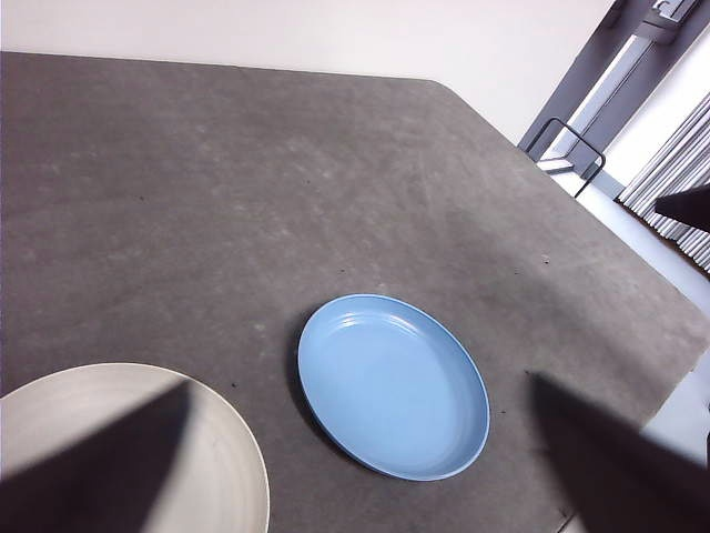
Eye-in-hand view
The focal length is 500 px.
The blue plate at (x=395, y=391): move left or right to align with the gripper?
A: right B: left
B
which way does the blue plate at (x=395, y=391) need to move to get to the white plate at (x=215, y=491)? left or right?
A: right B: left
B
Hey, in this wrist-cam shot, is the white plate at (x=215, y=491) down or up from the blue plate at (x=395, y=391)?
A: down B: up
A
